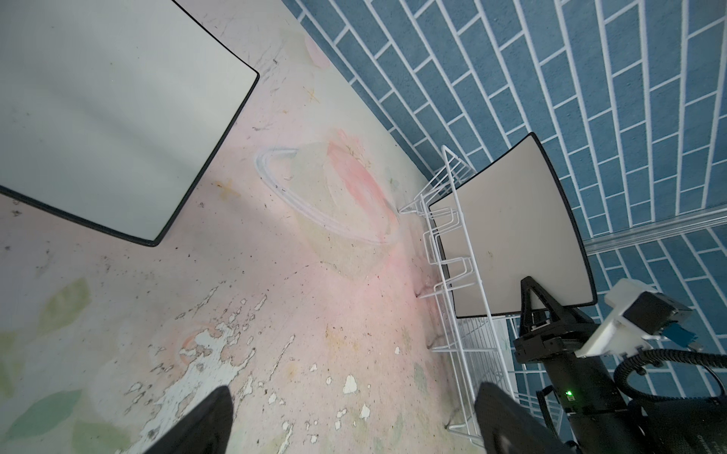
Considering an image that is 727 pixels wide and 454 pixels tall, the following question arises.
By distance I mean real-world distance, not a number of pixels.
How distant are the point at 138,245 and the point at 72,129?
0.085m

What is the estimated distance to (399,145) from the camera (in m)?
0.594

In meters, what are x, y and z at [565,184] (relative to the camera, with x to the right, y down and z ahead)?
(0.507, -0.143, 0.609)

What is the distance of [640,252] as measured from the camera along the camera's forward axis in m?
0.690

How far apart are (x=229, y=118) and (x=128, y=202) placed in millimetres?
130

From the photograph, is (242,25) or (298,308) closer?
(298,308)

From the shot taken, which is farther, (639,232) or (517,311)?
(639,232)

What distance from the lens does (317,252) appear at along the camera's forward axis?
306mm

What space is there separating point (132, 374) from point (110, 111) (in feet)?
0.598

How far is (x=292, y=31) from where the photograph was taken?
1.277 feet

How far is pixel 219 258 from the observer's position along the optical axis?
22.3 centimetres

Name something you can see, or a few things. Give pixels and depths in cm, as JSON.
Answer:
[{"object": "dish rack", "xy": [471, 341], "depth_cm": 55.3}, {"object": "plain plate", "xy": [511, 235], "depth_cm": 38.1}]

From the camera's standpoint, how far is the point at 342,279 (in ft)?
1.065

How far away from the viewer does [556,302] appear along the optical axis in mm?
315

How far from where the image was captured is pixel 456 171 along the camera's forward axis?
626 millimetres

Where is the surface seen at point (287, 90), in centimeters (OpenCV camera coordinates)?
(-9.0, -20.0, 34.5)

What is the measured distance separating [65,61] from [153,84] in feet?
0.169

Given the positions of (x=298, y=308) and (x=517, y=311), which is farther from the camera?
(x=517, y=311)
